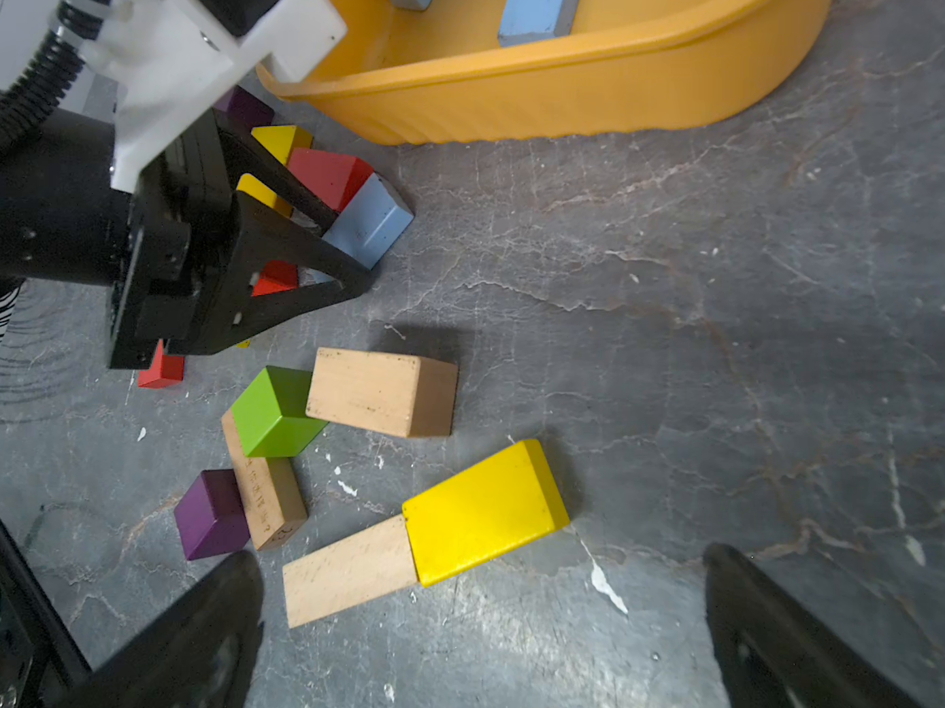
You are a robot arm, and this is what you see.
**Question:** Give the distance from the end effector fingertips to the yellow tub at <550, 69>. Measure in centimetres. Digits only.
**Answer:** 12.7

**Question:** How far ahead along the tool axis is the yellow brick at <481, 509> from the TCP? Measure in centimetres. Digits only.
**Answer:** 5.6

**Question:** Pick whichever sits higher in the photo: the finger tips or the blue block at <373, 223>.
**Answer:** the blue block at <373, 223>

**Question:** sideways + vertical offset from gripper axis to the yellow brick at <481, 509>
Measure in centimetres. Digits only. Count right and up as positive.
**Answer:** (-0.1, -4.8)

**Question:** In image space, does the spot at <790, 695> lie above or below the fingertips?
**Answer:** below

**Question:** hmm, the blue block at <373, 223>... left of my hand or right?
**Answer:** left

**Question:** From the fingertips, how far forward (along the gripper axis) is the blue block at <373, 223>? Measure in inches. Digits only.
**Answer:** 6.3

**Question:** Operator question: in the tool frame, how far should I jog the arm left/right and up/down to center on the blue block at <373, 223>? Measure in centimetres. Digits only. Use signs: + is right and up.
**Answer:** (-5.6, 2.2)

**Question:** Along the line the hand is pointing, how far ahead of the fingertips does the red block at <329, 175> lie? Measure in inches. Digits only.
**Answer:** 7.7

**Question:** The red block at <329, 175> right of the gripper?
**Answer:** no

